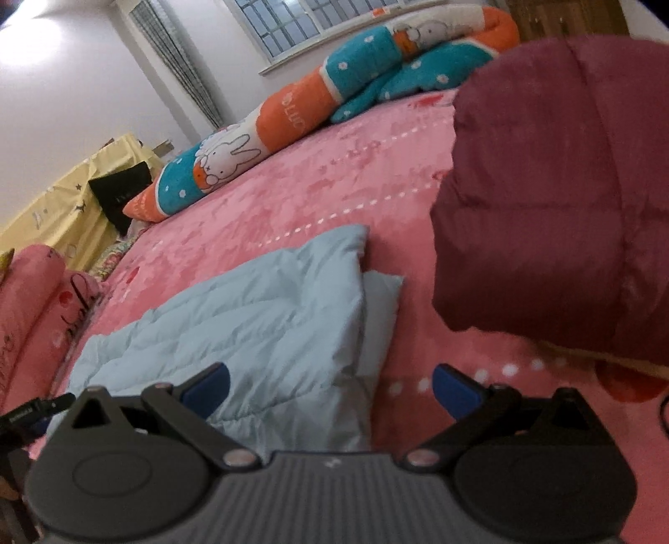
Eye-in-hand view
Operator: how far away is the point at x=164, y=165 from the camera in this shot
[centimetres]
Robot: 163.3 centimetres
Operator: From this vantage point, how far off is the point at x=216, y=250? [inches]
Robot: 19.8 inches
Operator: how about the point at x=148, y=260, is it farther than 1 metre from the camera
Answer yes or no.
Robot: No
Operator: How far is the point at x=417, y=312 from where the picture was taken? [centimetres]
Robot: 21.2 centimetres
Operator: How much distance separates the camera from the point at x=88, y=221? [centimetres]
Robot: 111.9 centimetres
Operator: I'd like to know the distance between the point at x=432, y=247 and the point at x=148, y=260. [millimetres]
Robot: 752 millimetres
